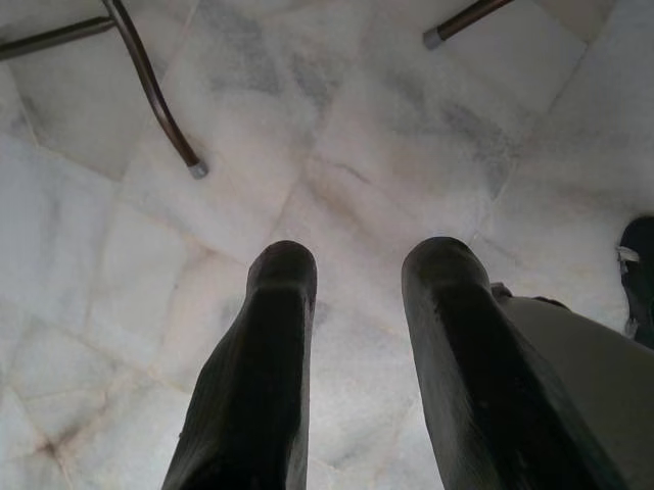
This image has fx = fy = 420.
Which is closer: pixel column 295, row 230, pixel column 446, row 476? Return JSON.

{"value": "pixel column 446, row 476"}

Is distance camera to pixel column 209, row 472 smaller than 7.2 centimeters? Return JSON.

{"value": true}

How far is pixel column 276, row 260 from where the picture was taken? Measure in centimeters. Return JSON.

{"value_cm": 8.8}

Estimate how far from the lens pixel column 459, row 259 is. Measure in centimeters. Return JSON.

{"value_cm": 8.4}

